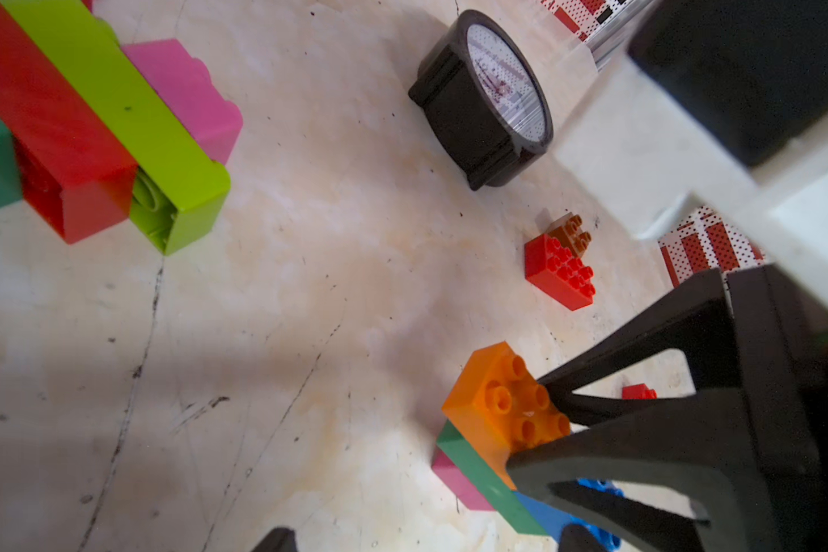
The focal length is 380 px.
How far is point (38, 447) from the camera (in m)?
0.103
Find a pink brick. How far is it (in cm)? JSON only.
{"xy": [176, 74], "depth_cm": 12.4}
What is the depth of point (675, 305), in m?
0.131
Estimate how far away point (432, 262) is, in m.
0.228
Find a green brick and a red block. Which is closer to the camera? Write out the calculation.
Green brick: pixel (452, 442), depth: about 16.3 cm
Red block: pixel (558, 272), depth: about 28.8 cm
Comparison: 16.3 < 28.8
Closer to the camera: green brick
